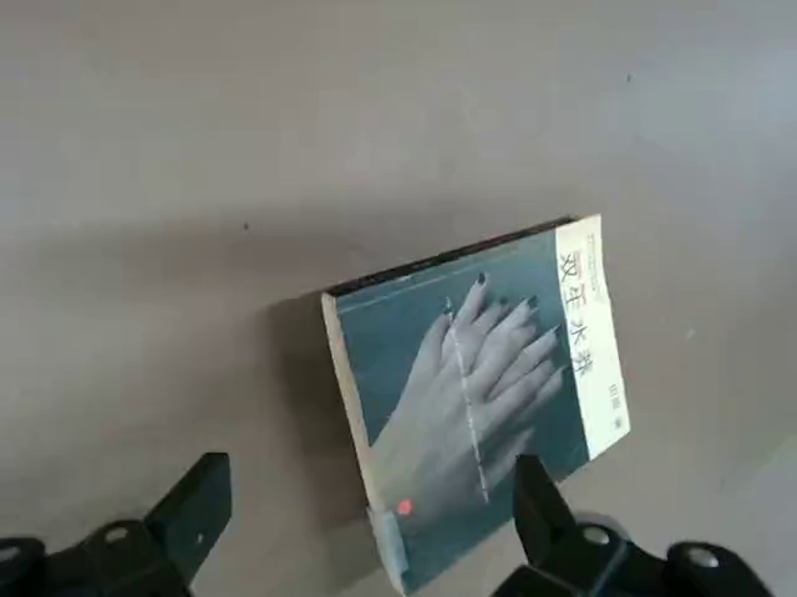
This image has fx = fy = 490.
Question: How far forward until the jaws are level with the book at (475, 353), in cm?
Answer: 11.7 cm

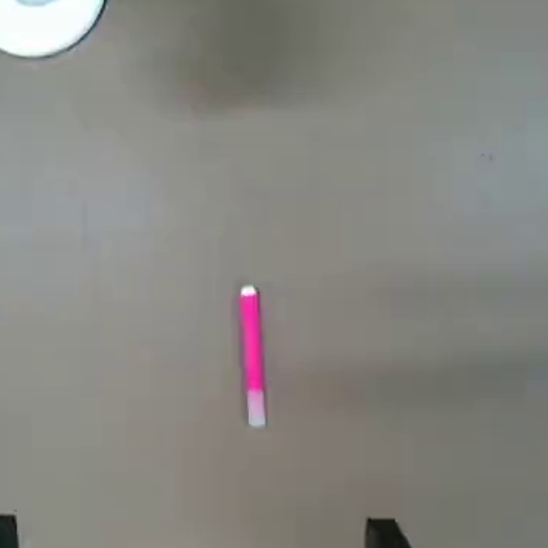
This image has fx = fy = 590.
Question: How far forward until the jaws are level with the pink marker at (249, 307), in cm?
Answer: 40.7 cm

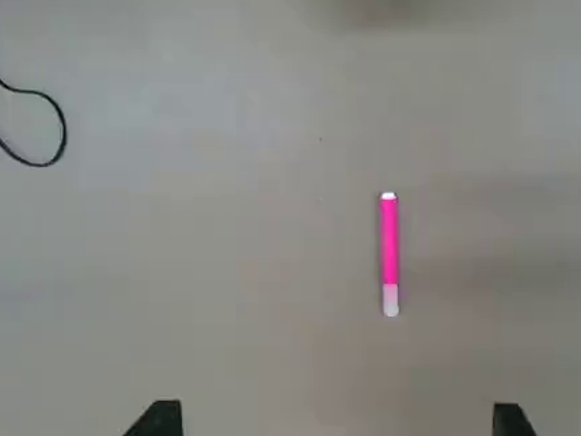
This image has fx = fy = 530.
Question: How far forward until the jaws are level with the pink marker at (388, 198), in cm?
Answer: 40.4 cm

